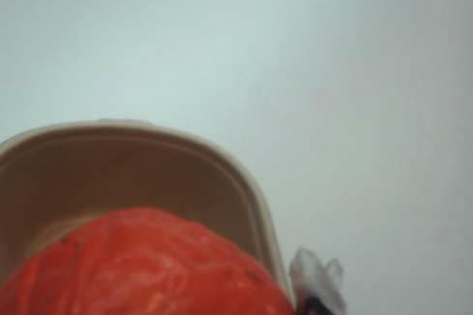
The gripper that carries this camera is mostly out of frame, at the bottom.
Q1. Compute the depth of the lunchbox seen at (103, 157) in camera coordinates. In inches, please. Tell me briefly.
A1. 7.3 in, roughly.

Q2. How far is the lunchbox seen at (103, 157) displaced sideways from the gripper fingers (inches)? Tell me briefly.
A2. From here, 0.9 in to the left.

